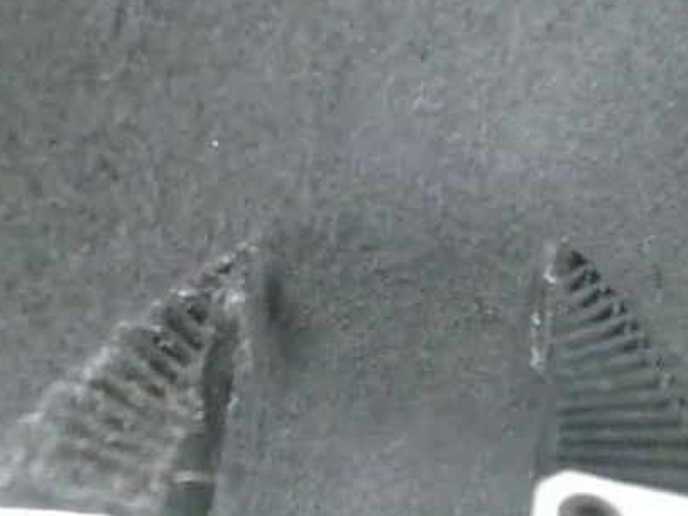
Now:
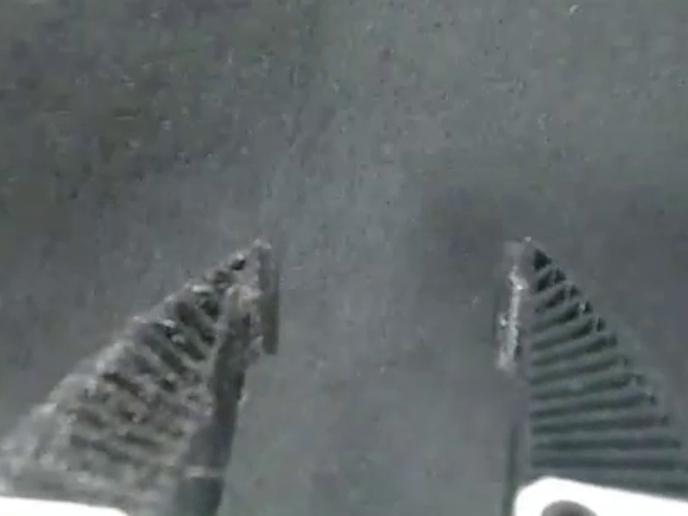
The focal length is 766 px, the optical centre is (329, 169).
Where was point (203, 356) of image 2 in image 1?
on the gripper
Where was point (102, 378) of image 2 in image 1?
on the gripper
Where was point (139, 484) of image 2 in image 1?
on the gripper
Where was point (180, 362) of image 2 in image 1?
on the gripper
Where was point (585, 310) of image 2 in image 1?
on the gripper
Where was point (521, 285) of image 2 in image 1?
moved
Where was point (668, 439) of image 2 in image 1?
on the gripper
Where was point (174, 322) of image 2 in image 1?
on the gripper
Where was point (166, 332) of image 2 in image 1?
on the gripper
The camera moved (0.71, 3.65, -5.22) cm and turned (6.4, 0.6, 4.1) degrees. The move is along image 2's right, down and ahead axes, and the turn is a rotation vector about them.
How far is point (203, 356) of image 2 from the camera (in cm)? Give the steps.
Same point in image 1: it moves with the camera, so can't triangulate
Depth ≈ 10.1 cm
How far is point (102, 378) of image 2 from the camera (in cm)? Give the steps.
Same point in image 1: it moves with the camera, so can't triangulate
Depth ≈ 9.4 cm
